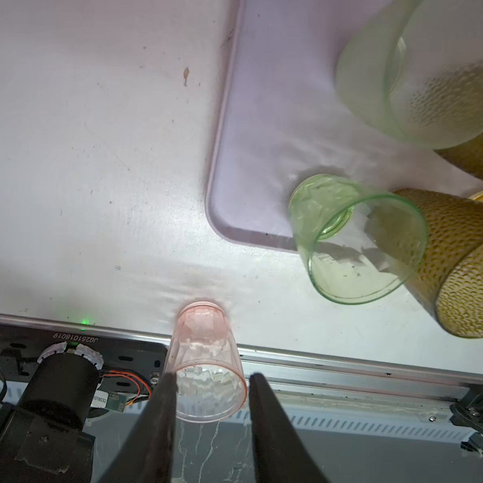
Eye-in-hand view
1. in the frame, does the small pink translucent tumbler sit left or right of the pale lilac tray @ (289, 131)?
left
2. The pale lilac tray @ (289, 131) won't move. To reach it, does the small pink translucent tumbler go up or down in the image?
up
3. Is the small pink translucent tumbler too big across to fit between gripper fingers set to 0.032 metres?
yes
